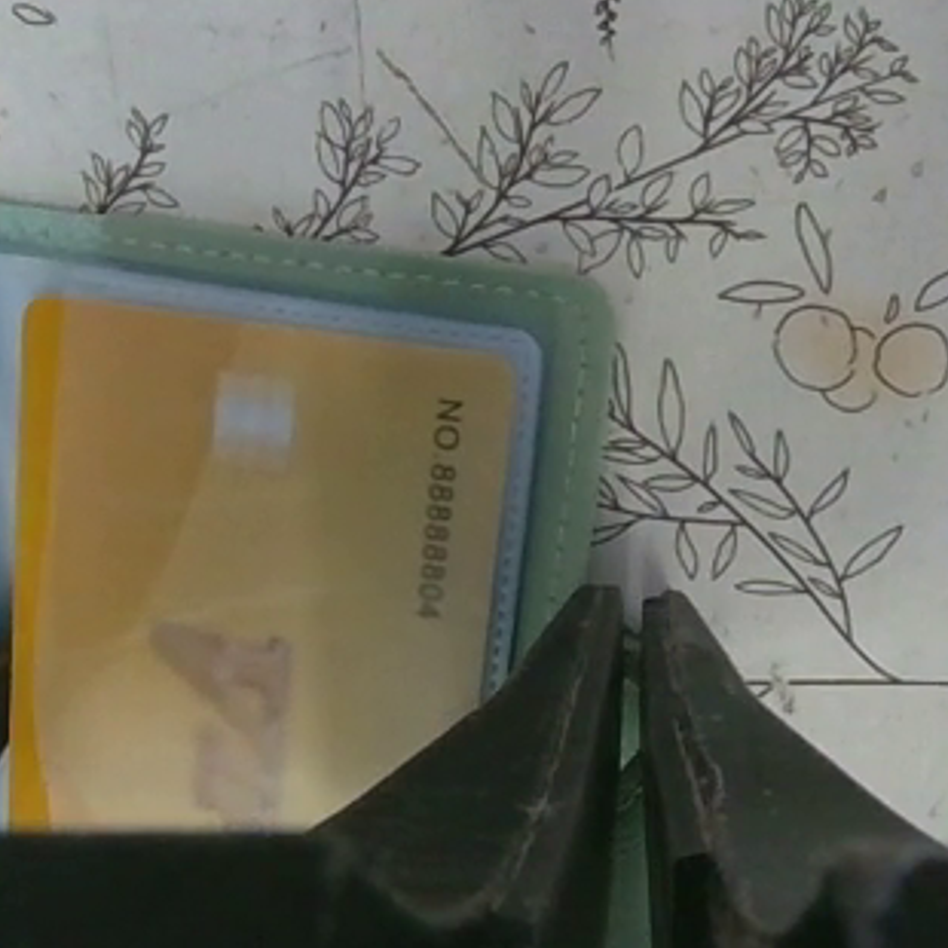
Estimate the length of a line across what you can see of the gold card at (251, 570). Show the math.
Physical size ≈ 5.4 cm
Opposite edges: (15, 562), (498, 580)
Apparent size = √((498 − 15)² + (580 − 562)²) = 483 px
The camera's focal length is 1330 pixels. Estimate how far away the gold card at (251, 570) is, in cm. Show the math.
Distance = focal length × physical size ÷ apparent size = 1330 × 5.4 ÷ 483 = 14.9 cm
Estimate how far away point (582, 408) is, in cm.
14.7
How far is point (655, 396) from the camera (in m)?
0.147
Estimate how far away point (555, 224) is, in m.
0.144
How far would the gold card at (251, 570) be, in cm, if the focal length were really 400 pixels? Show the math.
Distance = focal length × physical size ÷ apparent size = 400 × 5.4 ÷ 483 = 4.5 cm
